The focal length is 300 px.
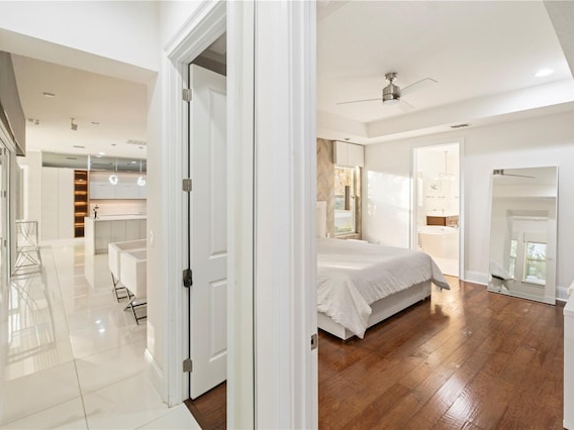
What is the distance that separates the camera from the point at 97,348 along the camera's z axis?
8.80 feet

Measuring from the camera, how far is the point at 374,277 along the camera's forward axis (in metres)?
2.99

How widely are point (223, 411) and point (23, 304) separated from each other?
3.39m

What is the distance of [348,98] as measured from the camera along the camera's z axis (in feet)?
13.5

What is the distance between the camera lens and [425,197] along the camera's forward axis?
693 centimetres

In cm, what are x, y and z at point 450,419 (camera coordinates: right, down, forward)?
(102, 128, 185)

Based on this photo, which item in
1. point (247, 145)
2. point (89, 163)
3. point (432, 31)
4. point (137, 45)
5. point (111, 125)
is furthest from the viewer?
point (89, 163)

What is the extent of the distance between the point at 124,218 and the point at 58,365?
527 centimetres

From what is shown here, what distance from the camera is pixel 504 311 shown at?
355 cm

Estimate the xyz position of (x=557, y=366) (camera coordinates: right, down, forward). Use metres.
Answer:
(2.19, 1.23, 2.39)

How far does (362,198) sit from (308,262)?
5598 mm

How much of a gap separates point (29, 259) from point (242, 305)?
6.69m

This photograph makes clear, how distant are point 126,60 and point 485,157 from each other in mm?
4901

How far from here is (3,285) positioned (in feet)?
9.43

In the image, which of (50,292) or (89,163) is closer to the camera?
(50,292)

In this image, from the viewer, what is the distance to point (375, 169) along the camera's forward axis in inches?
239

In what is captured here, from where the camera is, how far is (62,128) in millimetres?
5631

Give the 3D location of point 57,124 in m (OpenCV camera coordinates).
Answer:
(-4.15, -1.63, 5.34)

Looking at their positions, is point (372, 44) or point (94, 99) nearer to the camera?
point (372, 44)

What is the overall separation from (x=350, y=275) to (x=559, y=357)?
6.09 feet

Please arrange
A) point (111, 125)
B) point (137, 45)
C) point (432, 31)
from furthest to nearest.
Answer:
1. point (111, 125)
2. point (432, 31)
3. point (137, 45)

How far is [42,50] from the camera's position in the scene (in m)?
1.63

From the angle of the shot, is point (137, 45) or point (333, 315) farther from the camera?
point (333, 315)
